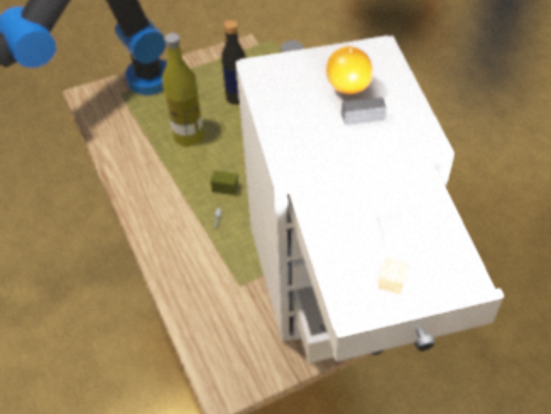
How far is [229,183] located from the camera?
169.8 centimetres

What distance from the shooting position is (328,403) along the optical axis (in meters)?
2.068

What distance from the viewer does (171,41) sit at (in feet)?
5.269

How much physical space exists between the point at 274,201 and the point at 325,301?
0.663 feet

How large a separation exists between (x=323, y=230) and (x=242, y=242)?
496 mm

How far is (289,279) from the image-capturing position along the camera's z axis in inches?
52.79

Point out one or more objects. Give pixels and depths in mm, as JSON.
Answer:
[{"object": "bottle", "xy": [181, 97], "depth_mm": 1699}, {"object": "block", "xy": [364, 112], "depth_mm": 1169}, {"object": "cube", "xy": [392, 276], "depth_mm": 1069}]

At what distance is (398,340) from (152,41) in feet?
3.606

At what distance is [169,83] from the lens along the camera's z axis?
167.8 cm

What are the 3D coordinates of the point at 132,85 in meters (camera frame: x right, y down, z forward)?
(-0.362, -0.310, 1.925)

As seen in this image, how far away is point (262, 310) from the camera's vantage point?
1537 mm

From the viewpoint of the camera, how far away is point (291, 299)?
140.7 centimetres

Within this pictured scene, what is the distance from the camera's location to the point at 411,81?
4.098 feet

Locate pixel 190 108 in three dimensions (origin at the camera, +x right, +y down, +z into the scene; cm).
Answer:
(-19.6, -22.6, 173.4)

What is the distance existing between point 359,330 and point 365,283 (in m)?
0.142
